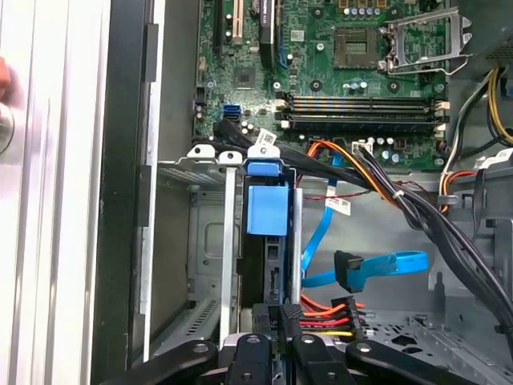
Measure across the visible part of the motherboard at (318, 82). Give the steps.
Actual size ~ 24.2 cm
Endpoints: (197, 79), (446, 86)
Size in the image = sqrt((446 - 197)**2 + (86 - 79)**2) = 249 px
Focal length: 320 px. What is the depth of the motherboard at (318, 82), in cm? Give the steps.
Distance from the camera = focal length * actual size / size in the image = 320 * 24.2 / 249 = 31.1 cm
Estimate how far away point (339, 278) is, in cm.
20.1
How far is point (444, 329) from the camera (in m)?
0.29
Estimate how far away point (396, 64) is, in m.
0.30
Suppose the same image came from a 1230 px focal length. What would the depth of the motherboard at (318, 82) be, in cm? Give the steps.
Distance from the camera = focal length * actual size / size in the image = 1230 * 24.2 / 249 = 119.5 cm
